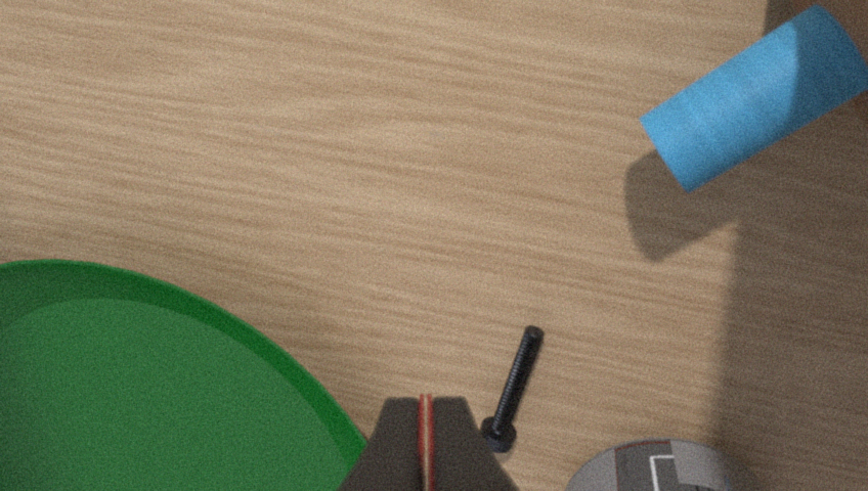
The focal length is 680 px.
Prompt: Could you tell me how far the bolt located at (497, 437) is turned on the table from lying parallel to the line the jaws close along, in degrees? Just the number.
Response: 75

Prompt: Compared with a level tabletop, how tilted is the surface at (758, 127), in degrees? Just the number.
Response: 15

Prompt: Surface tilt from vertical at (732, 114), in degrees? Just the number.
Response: 74

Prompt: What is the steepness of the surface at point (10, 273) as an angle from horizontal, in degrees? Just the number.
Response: 43

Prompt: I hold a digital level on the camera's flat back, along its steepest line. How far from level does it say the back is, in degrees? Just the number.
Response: 25

